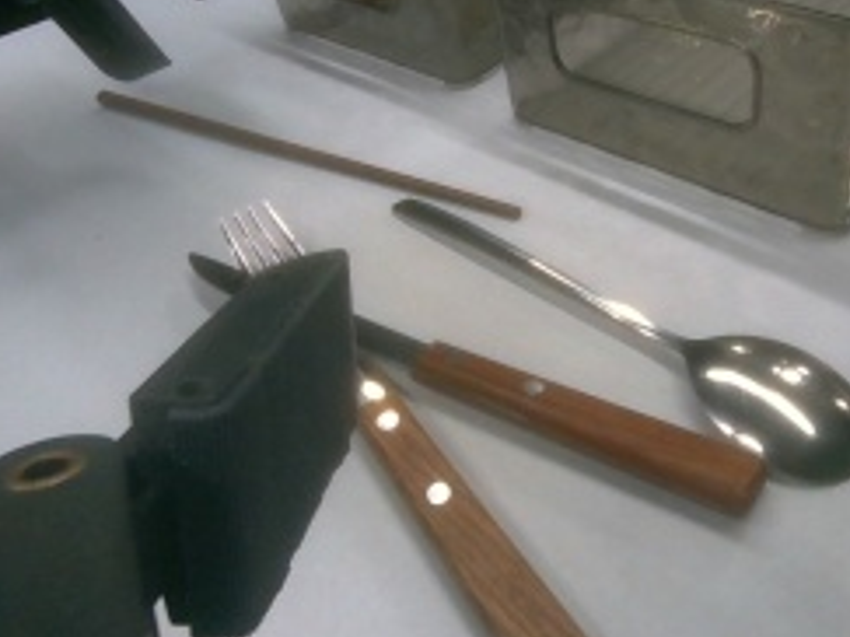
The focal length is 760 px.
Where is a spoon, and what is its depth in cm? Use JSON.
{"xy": [781, 404], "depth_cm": 20.5}
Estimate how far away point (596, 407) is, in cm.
19.6
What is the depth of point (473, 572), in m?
0.168
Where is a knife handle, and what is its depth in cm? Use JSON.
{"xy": [687, 463], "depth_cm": 18.1}
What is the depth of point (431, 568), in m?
0.182
